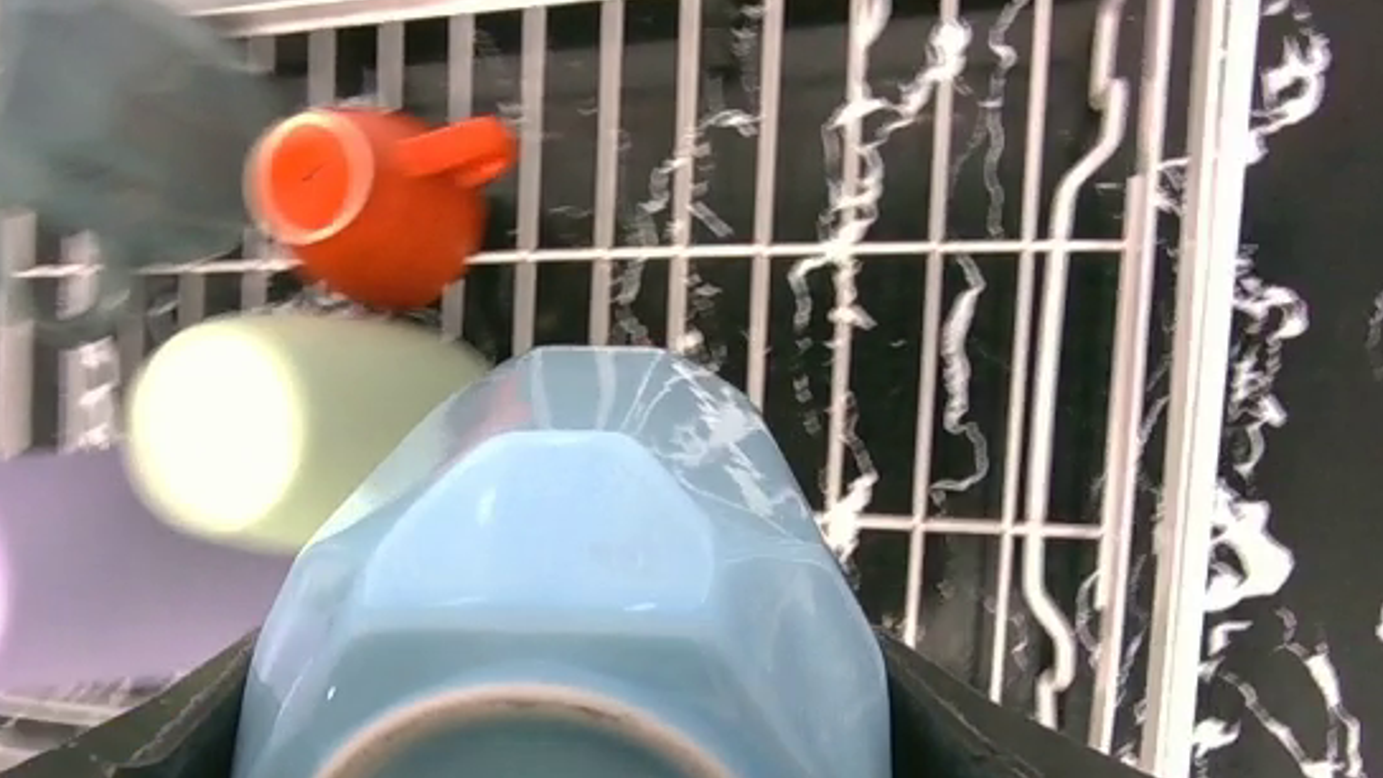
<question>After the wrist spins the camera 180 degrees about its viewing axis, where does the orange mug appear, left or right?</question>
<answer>right</answer>
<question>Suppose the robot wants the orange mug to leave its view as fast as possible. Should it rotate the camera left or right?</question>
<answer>right</answer>
